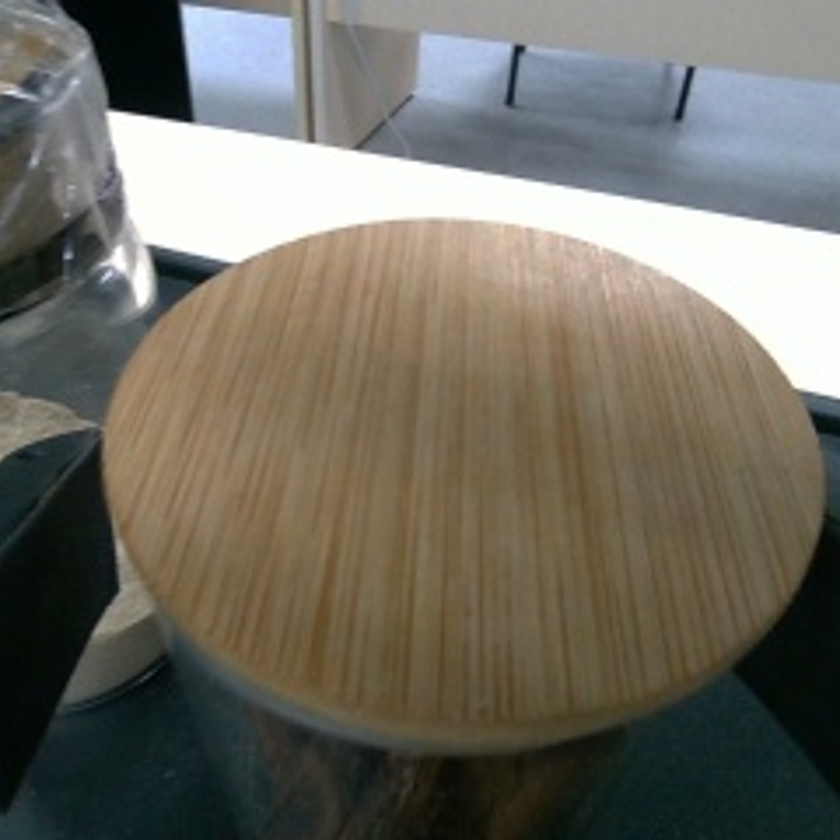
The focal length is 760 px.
Q: Does the round bamboo lid seen at [463, 474] measure wider than 3 cm across?
A: Yes
B: No
A: A
Q: Distance of the round bamboo lid seen at [463, 474] from the lens?
A: 12 cm
B: 25 cm
C: 6 cm
D: 50 cm
A: C
